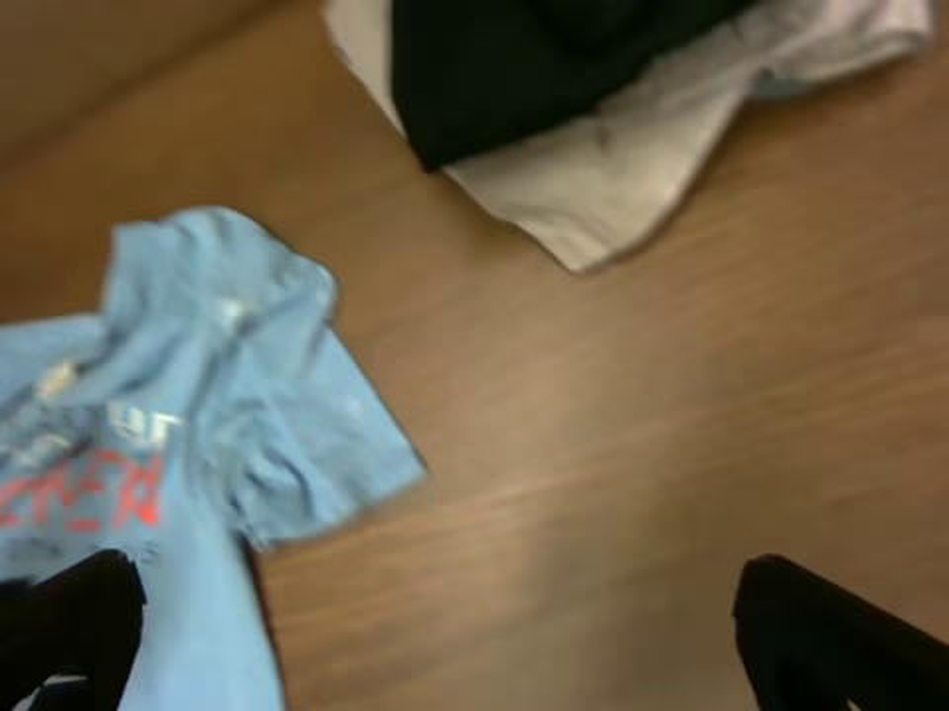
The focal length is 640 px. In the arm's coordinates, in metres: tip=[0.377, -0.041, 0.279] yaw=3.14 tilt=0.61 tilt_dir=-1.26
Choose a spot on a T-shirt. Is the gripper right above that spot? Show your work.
T-shirt: pixel (163, 427)
Where the gripper would land: (543, 486)
Offset right in the image: about -0.257 m
Offset up in the image: about 0.035 m
Image right, in the arm's axes = (cos(yaw), sin(yaw)) = (cos(3.14), sin(3.14)) = (-1.000, 0.002)
Image up, in the arm's axes = (-sin(yaw), cos(yaw)) = (-0.002, -1.000)
Move = offset right * image right + offset up * image up = -0.257 * (-1.000, 0.002) + 0.035 * (-0.002, -1.000) = (0.257, -0.036) m
Goal = tip + move = (0.377, -0.041) + (0.257, -0.036) = (0.634, -0.077) m
Distance to move = sqrt(0.257^2 + (-0.036)^2) = 0.260 m
Lined up (within 0.02 m)? 0.260 >= 0.02, so no
